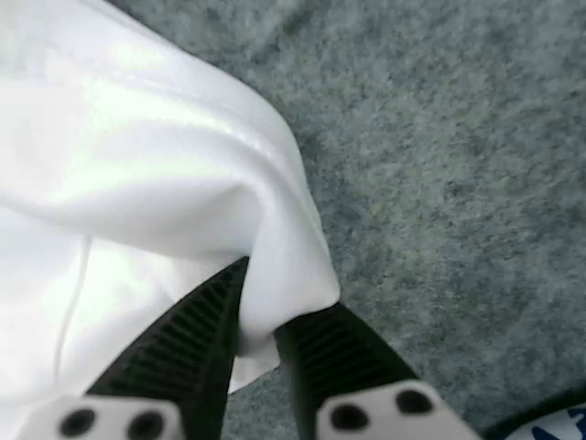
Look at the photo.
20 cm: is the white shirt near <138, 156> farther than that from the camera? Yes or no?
no
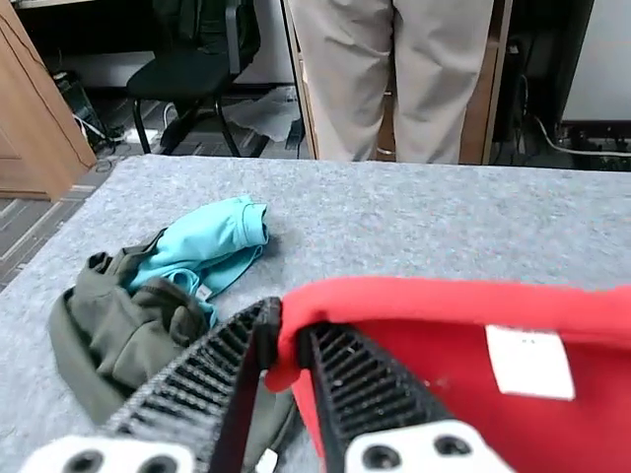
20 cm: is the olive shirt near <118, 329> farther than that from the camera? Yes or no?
yes
